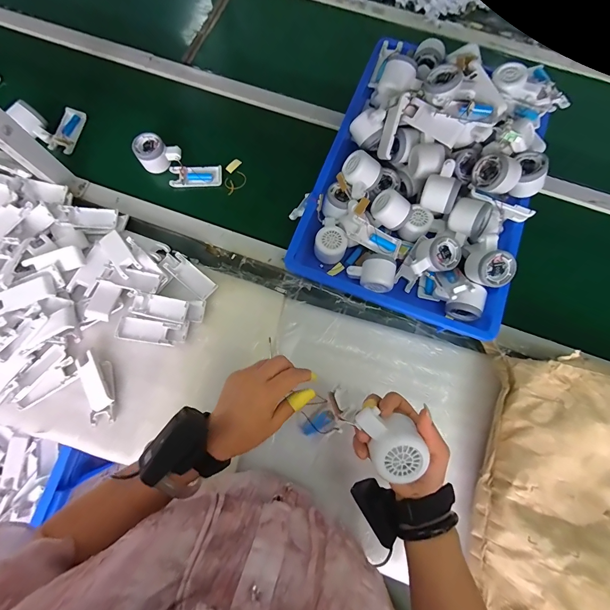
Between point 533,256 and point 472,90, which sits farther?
point 533,256

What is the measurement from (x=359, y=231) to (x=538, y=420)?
396 mm

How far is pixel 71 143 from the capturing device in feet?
2.164

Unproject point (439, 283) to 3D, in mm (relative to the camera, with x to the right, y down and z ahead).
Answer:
(232, -37, 547)

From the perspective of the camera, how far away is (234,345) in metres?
0.553

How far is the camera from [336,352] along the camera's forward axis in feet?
1.837

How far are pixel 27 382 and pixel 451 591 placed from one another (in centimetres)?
66.1

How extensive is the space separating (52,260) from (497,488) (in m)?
0.795

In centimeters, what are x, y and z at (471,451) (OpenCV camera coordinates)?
(26.7, 23.5, 50.8)

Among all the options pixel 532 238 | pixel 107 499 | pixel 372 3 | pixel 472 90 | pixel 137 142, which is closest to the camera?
pixel 107 499

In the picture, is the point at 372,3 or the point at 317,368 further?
the point at 372,3

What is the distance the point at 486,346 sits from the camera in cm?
54.1

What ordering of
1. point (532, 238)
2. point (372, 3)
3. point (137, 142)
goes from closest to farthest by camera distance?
point (137, 142) → point (532, 238) → point (372, 3)

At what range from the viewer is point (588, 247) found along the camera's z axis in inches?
23.64

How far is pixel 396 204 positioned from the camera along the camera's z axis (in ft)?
1.802

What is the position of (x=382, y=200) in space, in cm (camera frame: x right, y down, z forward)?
(13.8, -18.5, 56.1)

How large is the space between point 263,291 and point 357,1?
2.533ft

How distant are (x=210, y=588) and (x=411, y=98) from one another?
69.6cm

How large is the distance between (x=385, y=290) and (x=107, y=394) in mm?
497

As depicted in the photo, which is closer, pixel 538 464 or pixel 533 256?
pixel 538 464

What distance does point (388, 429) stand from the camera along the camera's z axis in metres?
0.324

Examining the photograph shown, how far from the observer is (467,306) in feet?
1.757

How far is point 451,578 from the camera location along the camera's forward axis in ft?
1.059
